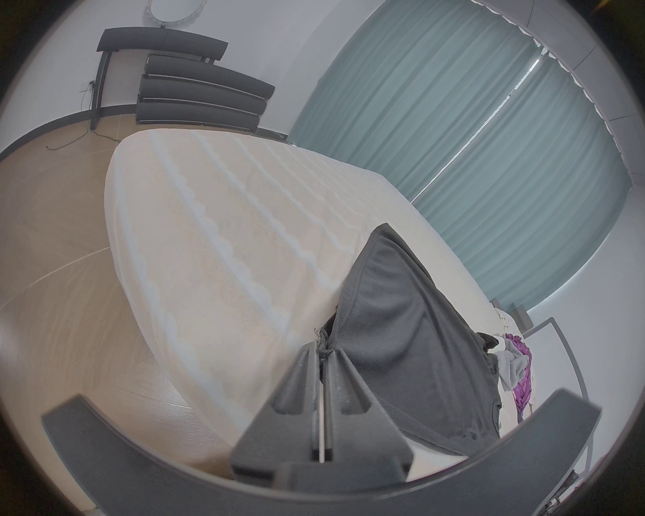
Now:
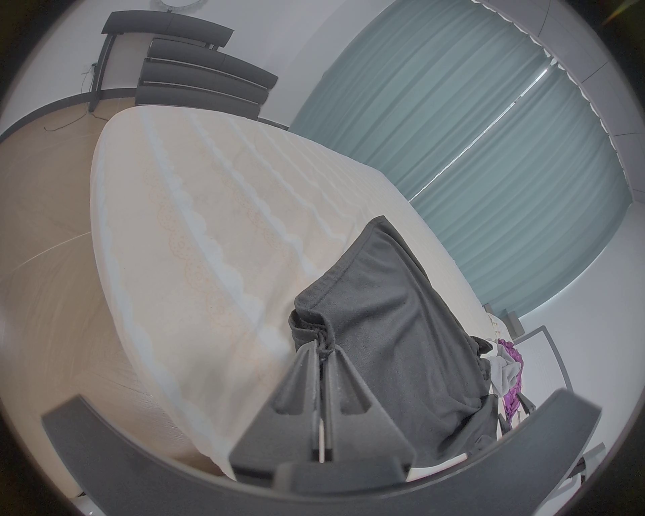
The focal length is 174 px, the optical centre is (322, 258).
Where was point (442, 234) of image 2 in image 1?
[445, 232]
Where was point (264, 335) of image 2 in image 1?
[292, 340]
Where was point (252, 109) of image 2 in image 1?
[252, 119]
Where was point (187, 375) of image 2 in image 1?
[231, 378]
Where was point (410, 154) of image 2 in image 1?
[409, 154]
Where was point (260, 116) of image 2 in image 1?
[259, 126]
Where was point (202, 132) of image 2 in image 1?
[213, 156]
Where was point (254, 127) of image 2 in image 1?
[260, 145]
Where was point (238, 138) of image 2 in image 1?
[247, 159]
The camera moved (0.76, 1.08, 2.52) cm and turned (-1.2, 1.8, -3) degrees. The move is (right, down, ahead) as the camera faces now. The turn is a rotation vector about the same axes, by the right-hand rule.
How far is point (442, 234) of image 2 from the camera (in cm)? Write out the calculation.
In image 1: (445, 232)
Lens distortion: too large to triangulate
Estimated depth ~ 143.6 cm
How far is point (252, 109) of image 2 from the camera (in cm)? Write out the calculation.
In image 1: (252, 119)
Lens distortion: too large to triangulate
Estimated depth ~ 133.0 cm
